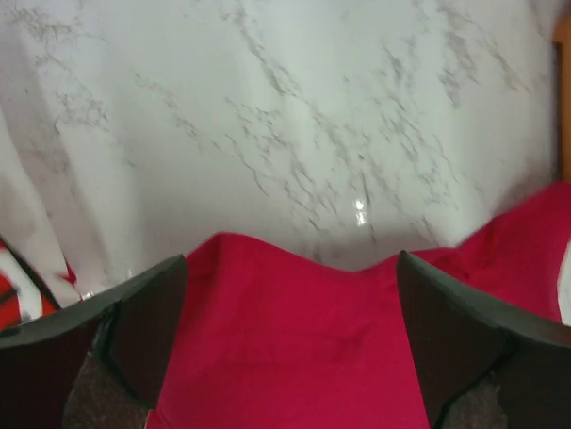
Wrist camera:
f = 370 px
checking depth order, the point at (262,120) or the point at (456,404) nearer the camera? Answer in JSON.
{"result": "point at (456,404)"}
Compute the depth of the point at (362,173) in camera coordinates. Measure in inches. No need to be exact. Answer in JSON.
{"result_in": 16}
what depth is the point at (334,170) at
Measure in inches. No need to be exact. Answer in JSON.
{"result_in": 15}
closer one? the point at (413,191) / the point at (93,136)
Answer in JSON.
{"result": "point at (93,136)"}
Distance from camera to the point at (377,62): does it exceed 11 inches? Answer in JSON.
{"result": true}
